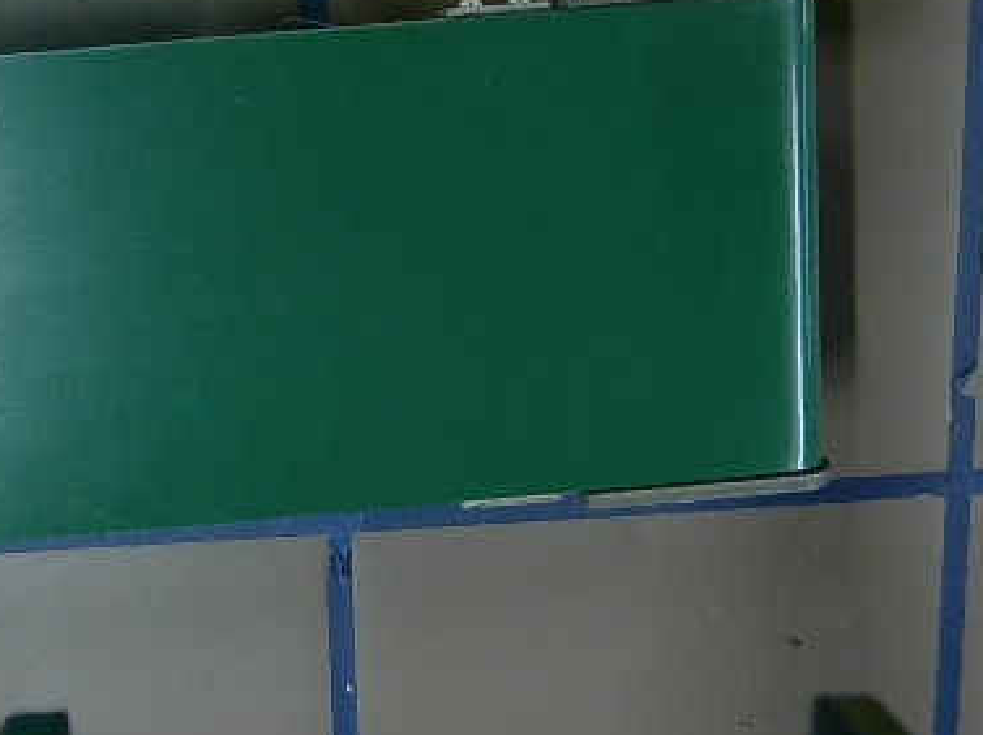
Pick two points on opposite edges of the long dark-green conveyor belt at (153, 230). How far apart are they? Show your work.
Real size: about 14.9 cm
Edges: (137, 48), (179, 526)
Size in pixels = sqrt((179 - 137)^2 + (526 - 48)^2) = 480 px
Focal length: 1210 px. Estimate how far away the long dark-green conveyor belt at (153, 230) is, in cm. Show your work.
Depth = focal length * real size / size in pixels = 1210 * 14.9 / 480 = 37.6 cm
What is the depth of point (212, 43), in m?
0.36
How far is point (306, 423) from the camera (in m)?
0.38
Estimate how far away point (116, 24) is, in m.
0.42
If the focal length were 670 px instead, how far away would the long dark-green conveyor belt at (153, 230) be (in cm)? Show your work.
Depth = focal length * real size / size in pixels = 670 * 14.9 / 480 = 20.8 cm
